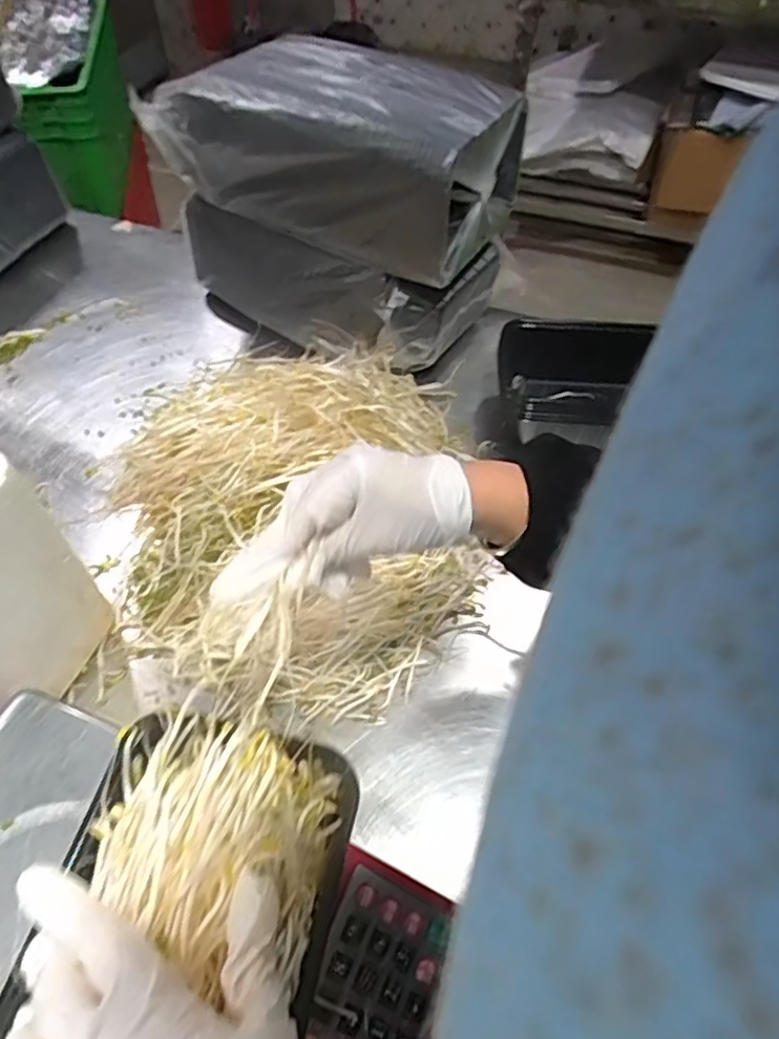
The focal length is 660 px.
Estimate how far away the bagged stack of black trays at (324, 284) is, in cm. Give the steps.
Edges: (185, 227), (497, 278)
Real size ≈ 36.1 cm
Size in the image = sqrt((497 - 185)^2 + (278 - 227)^2) = 316 px
Distance from the camera = focal length * real size / size in the image = 660 * 36.1 / 316 = 75.4 cm
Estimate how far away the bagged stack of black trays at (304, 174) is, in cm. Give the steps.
Edges: (130, 95), (507, 220)
Real size ≈ 39.6 cm
Size in the image = sqrt((507 - 130)^2 + (220 - 95)^2) = 397 px
Distance from the camera = focal length * real size / size in the image = 660 * 39.6 / 397 = 65.8 cm
